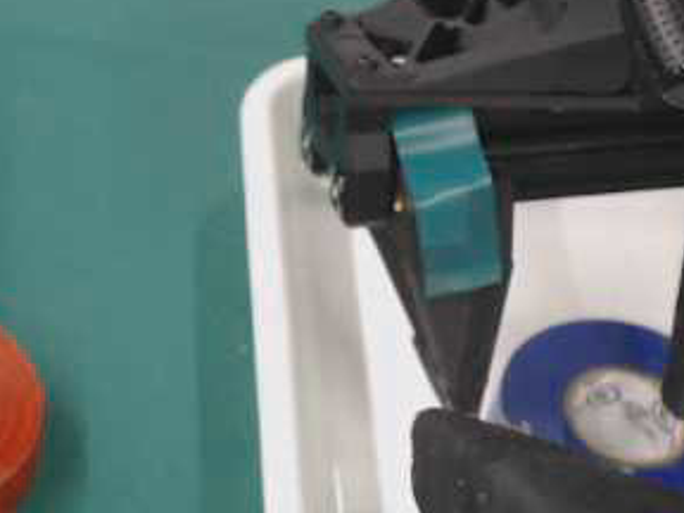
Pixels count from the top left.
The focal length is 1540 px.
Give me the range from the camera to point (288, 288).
About 43.7 centimeters from the camera.

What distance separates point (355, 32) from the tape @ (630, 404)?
Looks like 16.7 centimeters.

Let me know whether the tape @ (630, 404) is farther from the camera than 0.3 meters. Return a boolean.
true

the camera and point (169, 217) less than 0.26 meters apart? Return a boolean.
false

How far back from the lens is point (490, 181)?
That's 31.8 centimeters.

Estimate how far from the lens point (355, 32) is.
Approximately 34.1 centimeters.

